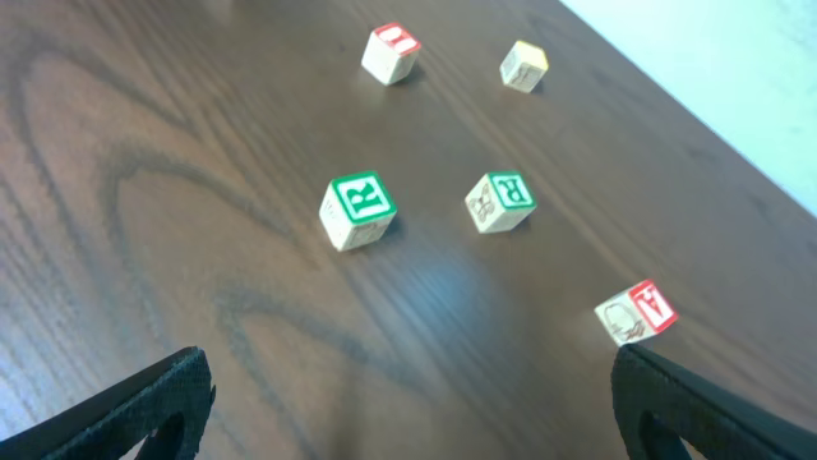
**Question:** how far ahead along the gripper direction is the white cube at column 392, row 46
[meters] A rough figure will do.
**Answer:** In the gripper's forward direction, the gap from the tips to the white cube at column 392, row 46 measures 0.26 meters.

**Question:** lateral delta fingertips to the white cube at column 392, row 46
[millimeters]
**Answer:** Lining my fingers up with the white cube at column 392, row 46 takes a sideways move of 11 millimeters left.

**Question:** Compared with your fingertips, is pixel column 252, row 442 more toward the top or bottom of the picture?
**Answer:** Pixel column 252, row 442 is nearer the bottom of the picture than the fingertips.

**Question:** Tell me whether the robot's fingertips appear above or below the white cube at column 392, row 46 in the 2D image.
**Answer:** The robot's fingertips appear below the white cube at column 392, row 46 in the 2D image.

